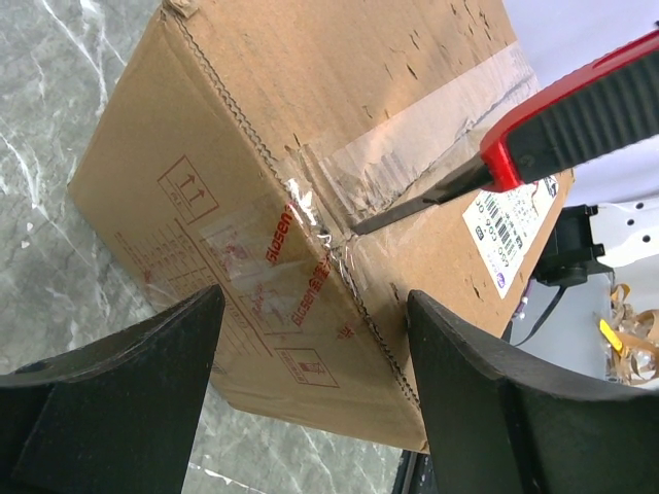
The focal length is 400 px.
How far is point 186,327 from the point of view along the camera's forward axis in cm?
11.4

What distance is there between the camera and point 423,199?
0.367 feet

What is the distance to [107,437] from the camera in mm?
75

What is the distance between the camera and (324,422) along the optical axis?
201mm

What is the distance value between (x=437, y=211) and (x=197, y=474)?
0.773 ft

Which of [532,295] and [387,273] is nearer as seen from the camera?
[387,273]

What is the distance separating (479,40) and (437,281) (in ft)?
0.508

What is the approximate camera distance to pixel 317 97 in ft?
0.451

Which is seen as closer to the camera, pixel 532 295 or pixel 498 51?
pixel 498 51

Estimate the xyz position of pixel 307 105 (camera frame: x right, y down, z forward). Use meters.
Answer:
(-0.007, -0.048, 0.134)

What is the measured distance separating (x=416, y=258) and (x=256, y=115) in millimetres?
80

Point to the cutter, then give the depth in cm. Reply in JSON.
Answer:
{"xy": [546, 130], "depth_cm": 8.6}

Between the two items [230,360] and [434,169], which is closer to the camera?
[434,169]

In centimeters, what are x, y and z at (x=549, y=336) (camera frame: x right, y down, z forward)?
(36.8, 14.4, 66.6)

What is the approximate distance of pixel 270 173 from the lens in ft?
0.392

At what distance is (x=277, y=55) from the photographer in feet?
0.427

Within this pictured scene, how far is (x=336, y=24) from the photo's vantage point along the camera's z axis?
151 millimetres

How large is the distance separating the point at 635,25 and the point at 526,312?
1.379 feet
